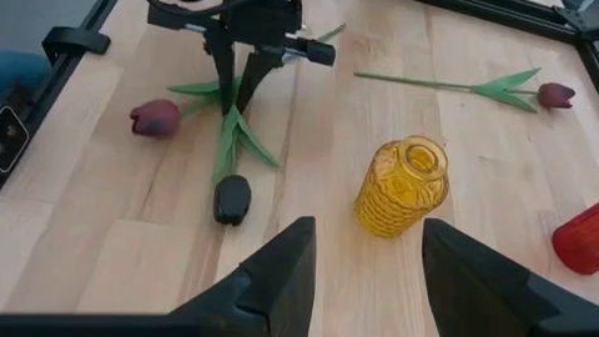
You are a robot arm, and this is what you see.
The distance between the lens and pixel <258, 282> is 68 millimeters.
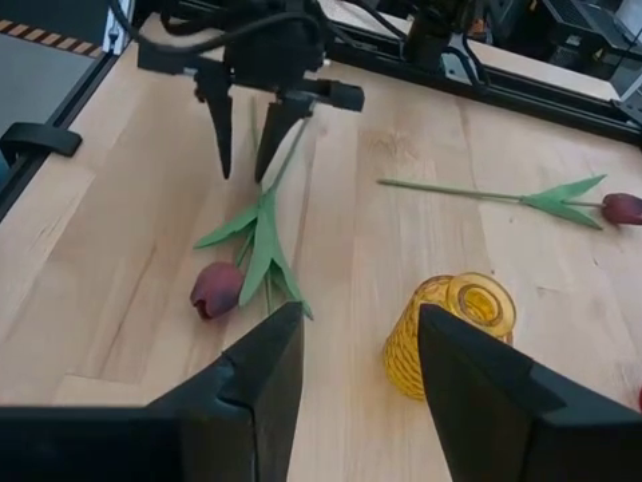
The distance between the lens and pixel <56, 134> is 384 millimeters.
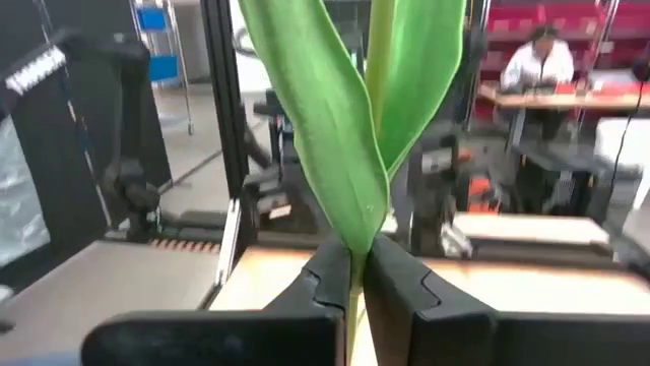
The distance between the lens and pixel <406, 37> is 88 millimeters.
